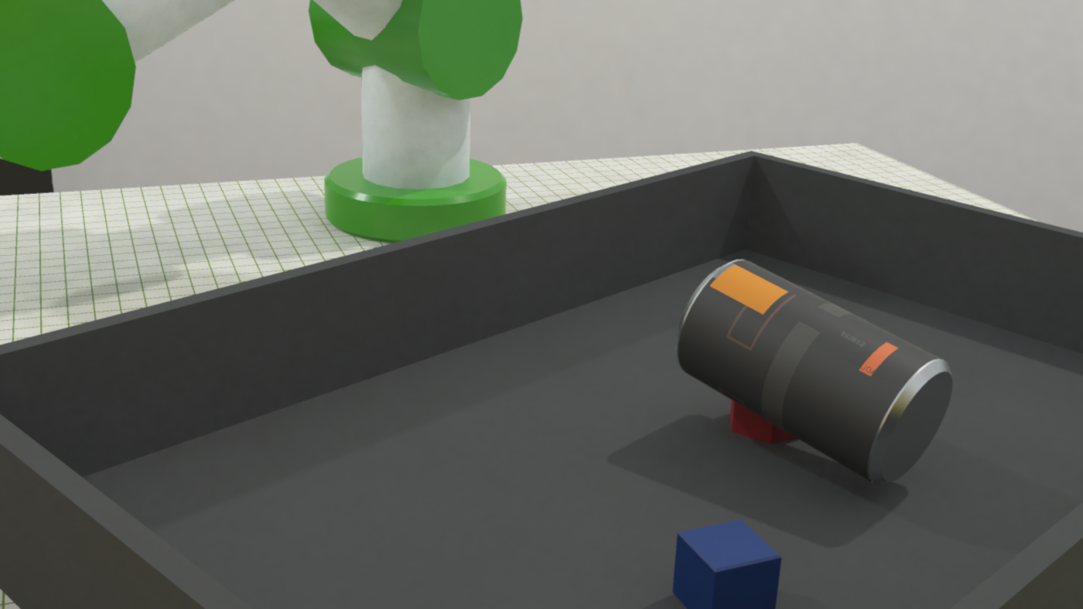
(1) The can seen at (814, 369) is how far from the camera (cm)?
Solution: 59.0
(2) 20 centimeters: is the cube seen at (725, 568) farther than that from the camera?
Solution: Yes
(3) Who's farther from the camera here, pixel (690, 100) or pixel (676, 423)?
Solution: pixel (690, 100)
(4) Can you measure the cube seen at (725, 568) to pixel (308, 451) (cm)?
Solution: 23.5
